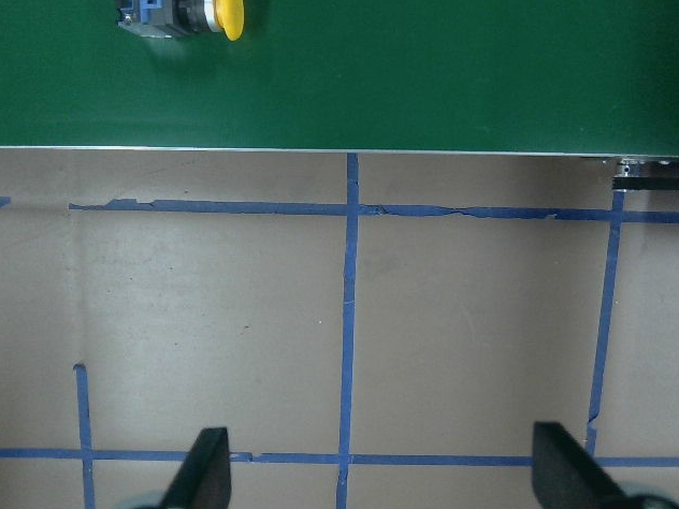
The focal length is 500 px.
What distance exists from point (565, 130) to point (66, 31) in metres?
0.362

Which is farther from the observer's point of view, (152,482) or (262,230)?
(152,482)

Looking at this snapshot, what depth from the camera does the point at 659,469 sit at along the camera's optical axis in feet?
1.599

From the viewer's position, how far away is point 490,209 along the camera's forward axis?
0.443 meters

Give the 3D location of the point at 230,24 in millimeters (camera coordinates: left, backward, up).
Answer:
(72, -331, 153)

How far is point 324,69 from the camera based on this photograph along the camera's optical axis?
35.4 cm

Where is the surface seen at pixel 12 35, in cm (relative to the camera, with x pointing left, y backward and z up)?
(23.1, -35.1, 15.4)

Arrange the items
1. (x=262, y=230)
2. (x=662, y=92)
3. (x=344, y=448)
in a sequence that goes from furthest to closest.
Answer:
(x=344, y=448) → (x=262, y=230) → (x=662, y=92)

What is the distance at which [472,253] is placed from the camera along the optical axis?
0.451 m

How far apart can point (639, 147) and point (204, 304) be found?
1.234ft

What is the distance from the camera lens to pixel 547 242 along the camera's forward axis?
0.450 m

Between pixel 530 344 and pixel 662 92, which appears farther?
pixel 530 344

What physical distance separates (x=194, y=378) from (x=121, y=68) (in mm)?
275

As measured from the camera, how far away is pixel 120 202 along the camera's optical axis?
441 millimetres

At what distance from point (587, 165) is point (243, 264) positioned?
31.7 cm

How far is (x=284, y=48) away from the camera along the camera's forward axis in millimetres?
352

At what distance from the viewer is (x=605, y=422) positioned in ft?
1.571
